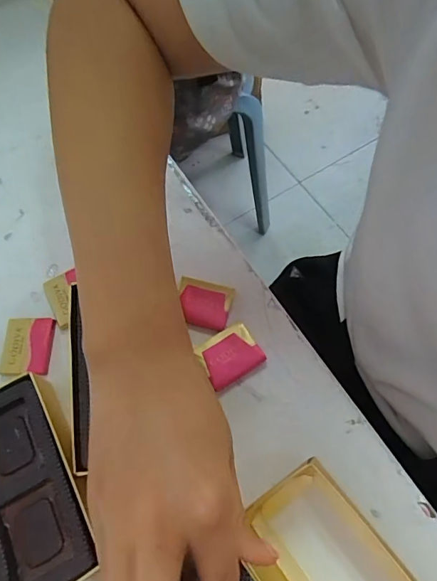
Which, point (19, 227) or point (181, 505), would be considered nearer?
point (181, 505)

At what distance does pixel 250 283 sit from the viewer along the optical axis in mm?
303

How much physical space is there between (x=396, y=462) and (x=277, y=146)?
107.1 centimetres

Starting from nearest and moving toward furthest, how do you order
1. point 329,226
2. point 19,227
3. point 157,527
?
point 157,527, point 19,227, point 329,226

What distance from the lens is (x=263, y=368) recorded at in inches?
10.88

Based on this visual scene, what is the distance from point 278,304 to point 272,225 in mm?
907

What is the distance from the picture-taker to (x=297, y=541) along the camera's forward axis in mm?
234

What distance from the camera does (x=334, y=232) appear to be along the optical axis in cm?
117.3

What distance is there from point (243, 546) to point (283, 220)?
1059 mm

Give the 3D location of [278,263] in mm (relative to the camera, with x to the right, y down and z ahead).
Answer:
(159, -71, 1131)

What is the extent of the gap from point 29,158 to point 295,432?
31.1 centimetres

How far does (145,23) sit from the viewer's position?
222mm

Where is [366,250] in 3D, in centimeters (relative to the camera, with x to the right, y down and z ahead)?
(9.2, -2.5, 26.7)

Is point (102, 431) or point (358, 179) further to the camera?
point (358, 179)

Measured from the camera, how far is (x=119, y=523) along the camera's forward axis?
16.5cm

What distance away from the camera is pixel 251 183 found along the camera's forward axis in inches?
47.62

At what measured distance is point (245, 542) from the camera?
7.41 inches

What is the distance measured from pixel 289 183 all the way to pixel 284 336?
39.78 inches

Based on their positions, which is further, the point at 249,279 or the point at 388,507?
the point at 249,279

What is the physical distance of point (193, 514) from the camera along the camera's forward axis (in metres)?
0.160

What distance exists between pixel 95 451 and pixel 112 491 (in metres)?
0.018

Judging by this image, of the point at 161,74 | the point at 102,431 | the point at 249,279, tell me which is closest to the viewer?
the point at 102,431

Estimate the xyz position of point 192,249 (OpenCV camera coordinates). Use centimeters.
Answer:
(-1.9, -3.1, 31.8)
